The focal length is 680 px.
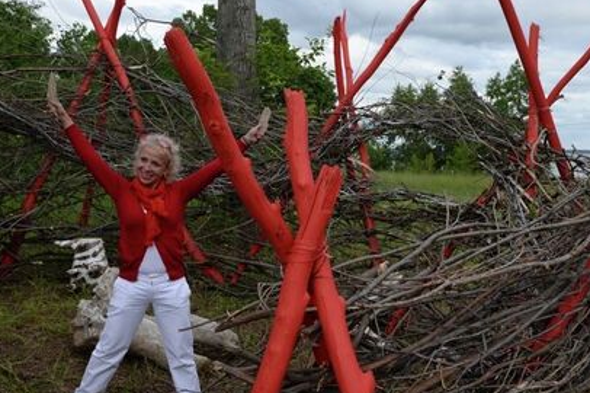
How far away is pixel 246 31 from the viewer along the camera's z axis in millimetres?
6948

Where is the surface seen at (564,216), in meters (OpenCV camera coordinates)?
(1.04, 0.08, 2.68)

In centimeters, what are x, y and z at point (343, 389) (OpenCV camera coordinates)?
(10, 38, 132)

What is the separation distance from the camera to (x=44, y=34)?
5721mm

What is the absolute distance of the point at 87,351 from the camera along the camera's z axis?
3.81 m

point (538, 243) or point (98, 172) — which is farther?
point (98, 172)

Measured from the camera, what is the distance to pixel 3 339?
373 centimetres

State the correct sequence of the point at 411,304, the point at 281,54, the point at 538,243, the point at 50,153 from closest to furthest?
the point at 411,304 < the point at 538,243 < the point at 50,153 < the point at 281,54

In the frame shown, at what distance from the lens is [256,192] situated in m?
1.43

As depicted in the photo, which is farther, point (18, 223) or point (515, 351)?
point (18, 223)

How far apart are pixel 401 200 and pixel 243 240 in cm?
200

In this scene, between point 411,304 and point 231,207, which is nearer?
point 411,304

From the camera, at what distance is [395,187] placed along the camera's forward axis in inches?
168

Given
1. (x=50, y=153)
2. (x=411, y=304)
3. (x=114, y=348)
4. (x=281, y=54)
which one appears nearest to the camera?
(x=411, y=304)

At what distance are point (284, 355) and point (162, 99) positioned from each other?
3.99 m

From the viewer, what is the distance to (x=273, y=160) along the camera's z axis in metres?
4.96

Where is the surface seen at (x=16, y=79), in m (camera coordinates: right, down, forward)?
(-1.93, -0.81, 4.71)

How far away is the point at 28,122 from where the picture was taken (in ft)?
14.4

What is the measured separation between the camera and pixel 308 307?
1489mm

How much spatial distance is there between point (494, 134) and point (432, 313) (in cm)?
168

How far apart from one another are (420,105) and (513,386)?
7.53ft

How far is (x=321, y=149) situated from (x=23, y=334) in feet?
6.93

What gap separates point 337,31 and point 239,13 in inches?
95.0
